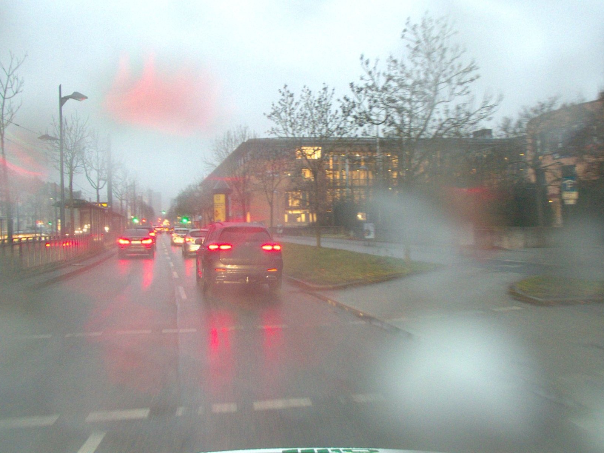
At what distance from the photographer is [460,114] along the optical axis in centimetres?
1976

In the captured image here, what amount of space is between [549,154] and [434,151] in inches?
600

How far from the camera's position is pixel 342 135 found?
103ft

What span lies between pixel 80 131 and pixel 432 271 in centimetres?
1788

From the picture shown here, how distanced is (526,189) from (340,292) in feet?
74.7

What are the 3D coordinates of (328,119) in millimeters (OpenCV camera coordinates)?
(1426, -5455, 32703)

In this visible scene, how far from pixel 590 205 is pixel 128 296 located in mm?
21822

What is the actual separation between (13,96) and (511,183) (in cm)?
2360

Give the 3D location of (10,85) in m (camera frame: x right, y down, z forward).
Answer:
(-8.19, -3.78, 17.04)

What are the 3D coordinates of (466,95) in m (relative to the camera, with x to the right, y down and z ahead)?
(5.49, -4.16, 20.31)

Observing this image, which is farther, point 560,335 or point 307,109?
point 307,109

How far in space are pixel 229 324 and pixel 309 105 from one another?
67.2 feet

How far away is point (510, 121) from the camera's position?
31.2 meters

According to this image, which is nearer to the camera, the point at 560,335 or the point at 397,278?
the point at 560,335

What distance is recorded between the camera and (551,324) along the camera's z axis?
937cm

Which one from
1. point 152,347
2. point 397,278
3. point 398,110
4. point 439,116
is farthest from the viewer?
point 439,116

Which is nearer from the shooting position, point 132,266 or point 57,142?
point 57,142

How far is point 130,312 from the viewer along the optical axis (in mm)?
11244

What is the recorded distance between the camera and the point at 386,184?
1903 inches

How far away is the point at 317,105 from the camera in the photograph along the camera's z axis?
106 ft

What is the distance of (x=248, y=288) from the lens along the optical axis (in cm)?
1337

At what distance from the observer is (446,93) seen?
20.0m

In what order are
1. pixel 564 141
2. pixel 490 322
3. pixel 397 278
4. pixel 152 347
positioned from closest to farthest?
pixel 152 347 → pixel 490 322 → pixel 397 278 → pixel 564 141
